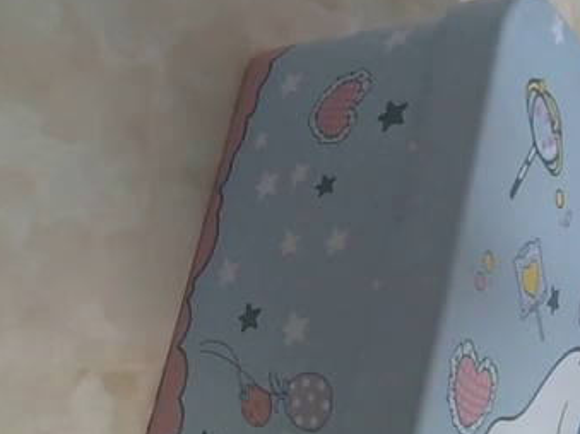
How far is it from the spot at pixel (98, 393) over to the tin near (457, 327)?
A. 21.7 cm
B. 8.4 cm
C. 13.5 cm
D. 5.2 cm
B
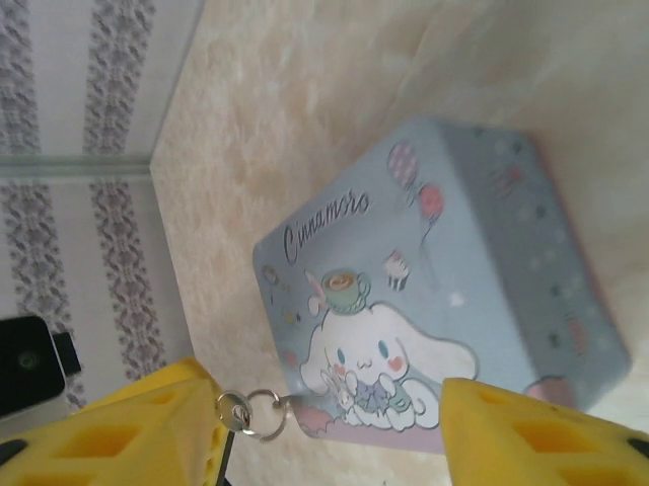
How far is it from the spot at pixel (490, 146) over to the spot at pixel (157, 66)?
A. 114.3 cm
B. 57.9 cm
B
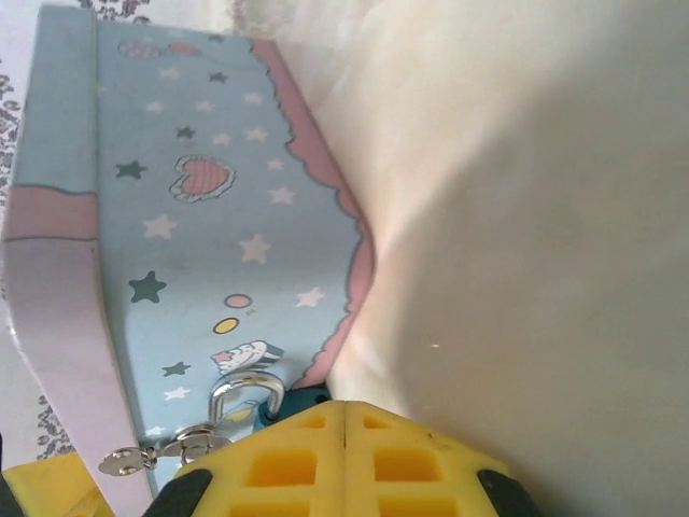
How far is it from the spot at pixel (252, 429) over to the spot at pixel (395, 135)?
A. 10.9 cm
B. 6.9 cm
A
